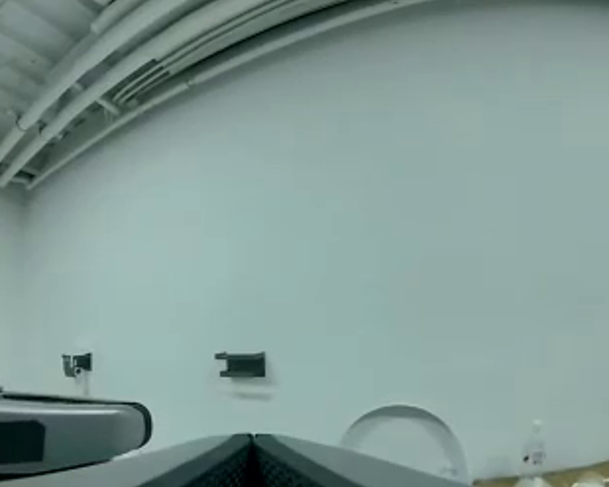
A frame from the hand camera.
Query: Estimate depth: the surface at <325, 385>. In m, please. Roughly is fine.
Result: The depth is 0.96 m.
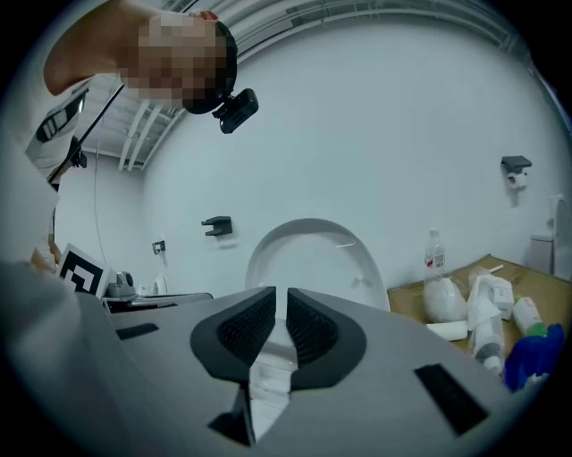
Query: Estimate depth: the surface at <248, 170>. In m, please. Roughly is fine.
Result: The depth is 0.71 m.
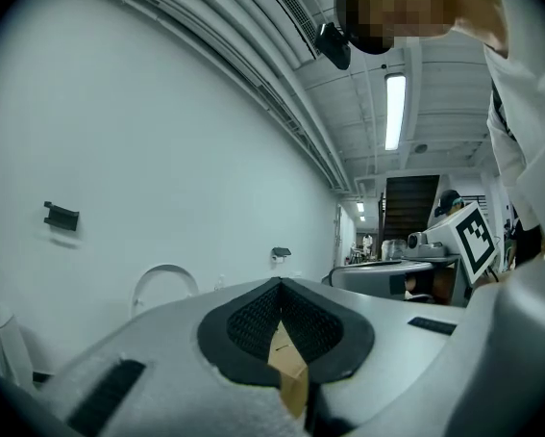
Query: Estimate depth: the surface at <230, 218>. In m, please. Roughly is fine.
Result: The depth is 1.15 m.
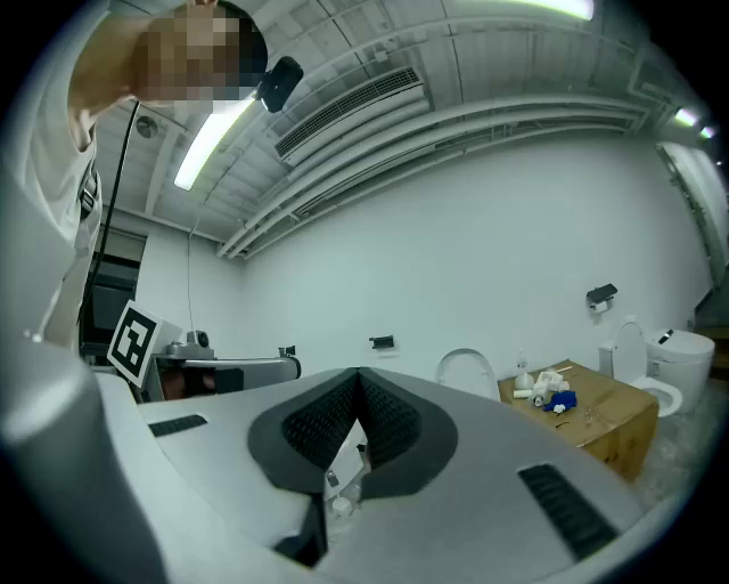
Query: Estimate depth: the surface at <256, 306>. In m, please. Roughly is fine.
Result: The depth is 2.30 m.
